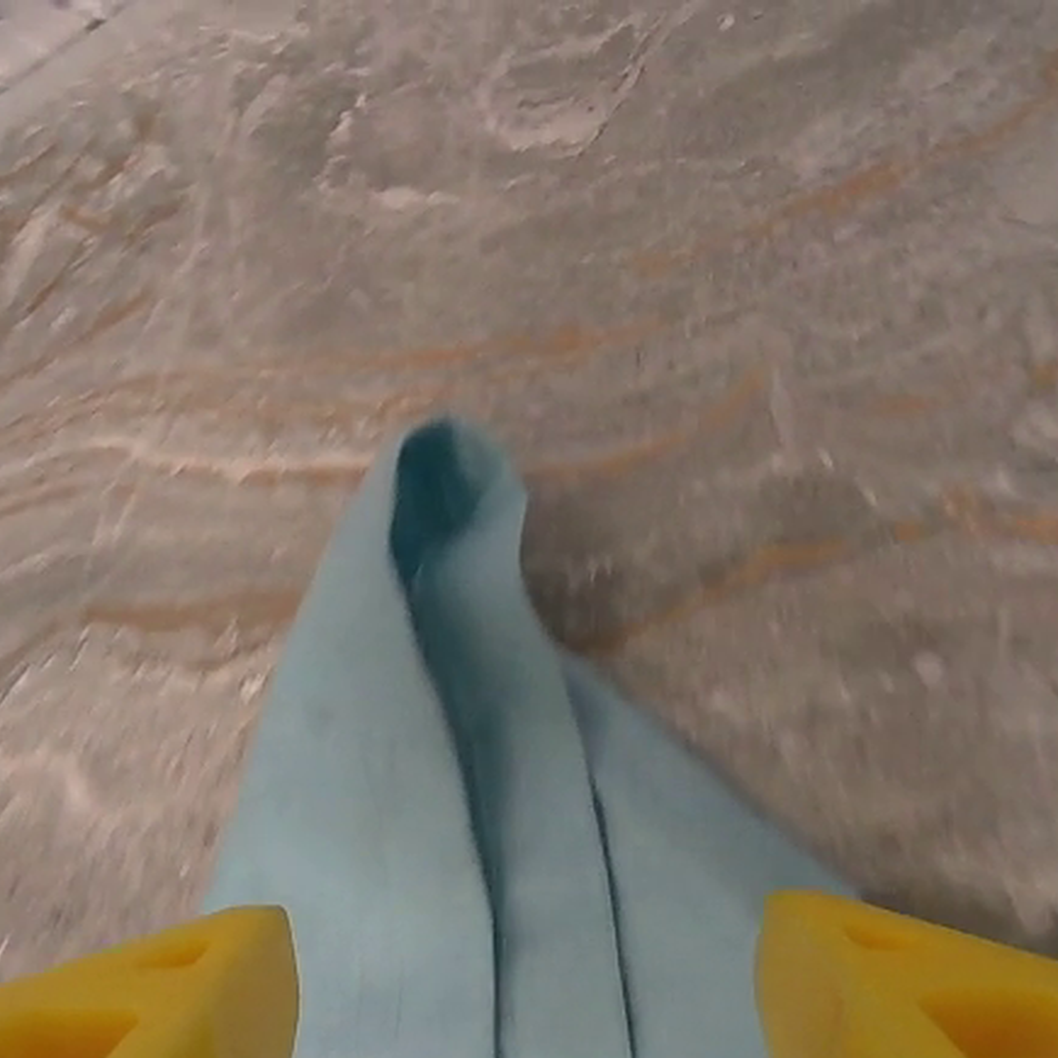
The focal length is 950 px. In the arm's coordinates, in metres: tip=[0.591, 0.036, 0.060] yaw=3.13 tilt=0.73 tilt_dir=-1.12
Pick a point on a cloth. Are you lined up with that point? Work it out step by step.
Cloth: pixel (519, 881)
Where the gripper would land if lowered vertically: (613, 904)
Gap right in the image ≈ -0.012 m
Gap up in the image ≈ 0.003 m
Image right, in the arm's axes = (cos(yaw), sin(yaw)) = (cos(3.13), sin(3.13)) = (-1.000, 0.012)
Image up, in the arm's axes = (-sin(yaw), cos(yaw)) = (-0.012, -1.000)
Move = gap right × image right + gap up × image up = -0.012 × (-1.000, 0.012) + 0.003 × (-0.012, -1.000) = (0.012, -0.003) m
Goal = tip + move = (0.591, 0.036) + (0.012, -0.003) = (0.603, 0.033) m
Length of the move = √(0.012² + (-0.003)²) = 0.012 m
Lined up (within 0.02 m)? 0.012 < 0.02, so yes
